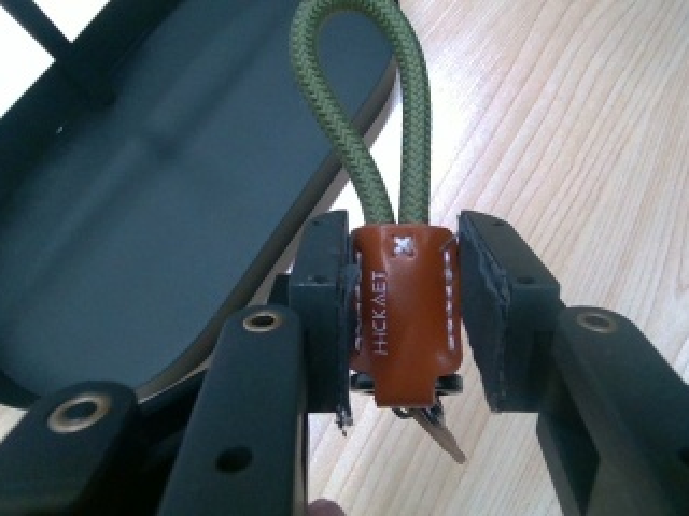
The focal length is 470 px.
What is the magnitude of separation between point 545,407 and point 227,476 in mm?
56

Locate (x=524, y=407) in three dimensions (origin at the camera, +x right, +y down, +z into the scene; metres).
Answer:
(0.032, 0.027, 0.082)

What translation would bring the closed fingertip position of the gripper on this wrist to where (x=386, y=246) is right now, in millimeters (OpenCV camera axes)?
(-4, 2, -16)

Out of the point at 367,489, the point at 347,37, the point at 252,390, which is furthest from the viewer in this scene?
the point at 347,37

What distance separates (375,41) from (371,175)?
21.1cm

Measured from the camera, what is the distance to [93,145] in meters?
0.276

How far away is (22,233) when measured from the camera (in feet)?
0.870

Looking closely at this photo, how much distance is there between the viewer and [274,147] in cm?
26.6

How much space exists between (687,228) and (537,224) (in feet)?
0.260

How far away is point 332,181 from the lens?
0.845 feet

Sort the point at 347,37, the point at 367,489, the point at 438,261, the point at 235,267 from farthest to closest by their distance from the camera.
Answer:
the point at 347,37 > the point at 235,267 > the point at 367,489 > the point at 438,261

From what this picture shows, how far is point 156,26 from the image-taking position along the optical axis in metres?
0.294

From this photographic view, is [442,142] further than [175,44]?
No

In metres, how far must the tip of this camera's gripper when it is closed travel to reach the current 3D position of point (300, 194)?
0.130

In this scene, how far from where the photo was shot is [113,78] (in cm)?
28.7

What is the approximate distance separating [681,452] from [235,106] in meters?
0.271

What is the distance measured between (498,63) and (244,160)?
15.8cm

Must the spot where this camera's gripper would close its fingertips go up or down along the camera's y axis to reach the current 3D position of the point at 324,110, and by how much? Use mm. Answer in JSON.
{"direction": "up", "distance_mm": 27}

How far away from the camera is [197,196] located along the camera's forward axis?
26.2 cm

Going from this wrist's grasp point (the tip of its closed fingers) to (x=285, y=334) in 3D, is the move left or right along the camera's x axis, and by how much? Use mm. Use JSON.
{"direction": "left", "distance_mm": 21}

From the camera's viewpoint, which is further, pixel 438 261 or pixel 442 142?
pixel 442 142

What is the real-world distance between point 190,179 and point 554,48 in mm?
224

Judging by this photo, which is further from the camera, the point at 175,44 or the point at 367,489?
the point at 175,44

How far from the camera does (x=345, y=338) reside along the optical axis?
82 mm

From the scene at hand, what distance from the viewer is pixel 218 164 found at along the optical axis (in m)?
0.267

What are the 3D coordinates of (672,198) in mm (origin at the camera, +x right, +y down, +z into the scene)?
(176, -32, 238)

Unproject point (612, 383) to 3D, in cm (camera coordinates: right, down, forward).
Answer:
(3.6, 1.7, 6.0)
